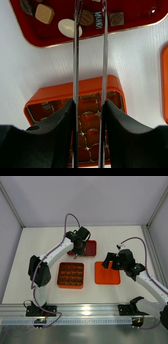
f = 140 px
[request] Would the tray located at (137,20) remain out ahead of the end effector after it moves 20 cm forward? (Y/N)
[reply] N.
[request] do i go right to grab the tray located at (137,20)? (Y/N)
[reply] Y.
